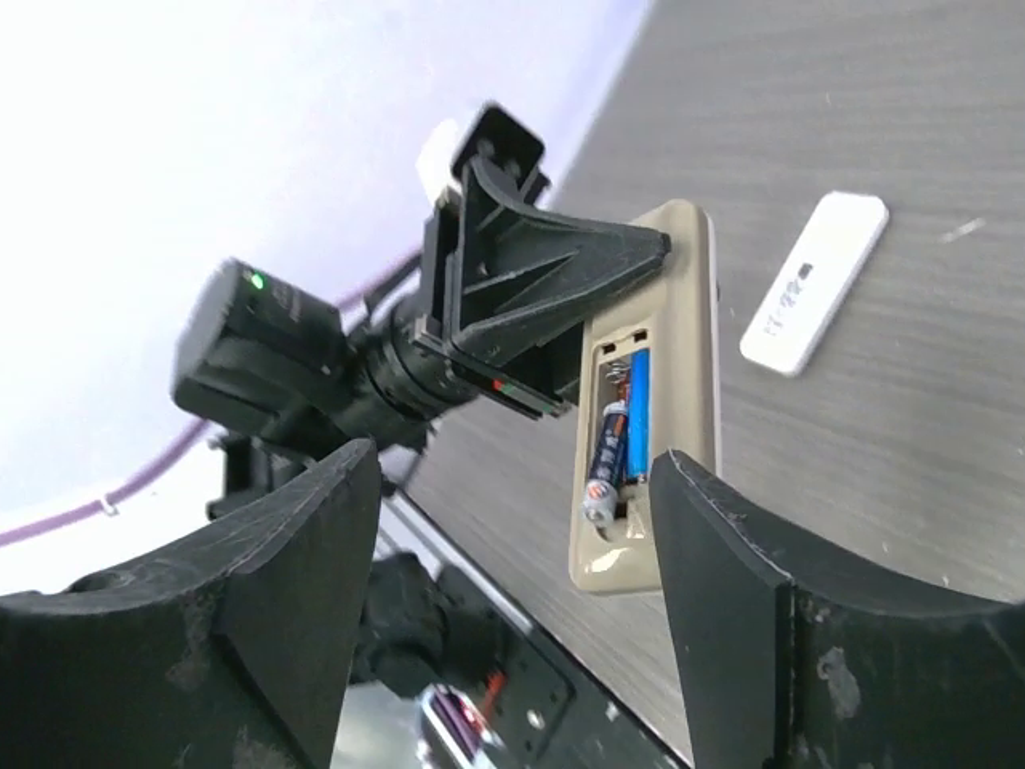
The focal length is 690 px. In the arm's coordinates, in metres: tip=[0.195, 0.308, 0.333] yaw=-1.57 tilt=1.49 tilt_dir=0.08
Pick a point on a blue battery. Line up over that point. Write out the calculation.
Blue battery: pixel (639, 375)
Where the gripper would land: (980, 673)
Offset right in the image ≈ -0.003 m
Offset up in the image ≈ 0.052 m
Image right, in the arm's axes = (cos(yaw), sin(yaw)) = (cos(-1.57), sin(-1.57)) = (0.001, -1.000)
Image up, in the arm's axes = (-sin(yaw), cos(yaw)) = (1.000, 0.001)
Move = offset right · image right + offset up · image up = -0.003 · (0.001, -1.000) + 0.052 · (1.000, 0.001) = (0.052, 0.003) m
Goal = tip + move = (0.195, 0.308) + (0.052, 0.003) = (0.247, 0.311) m
Distance to move = √(0.052² + 0.003²) = 0.052 m
Lined up before moving (within 0.02 m)? 0.052 ≥ 0.02, so no
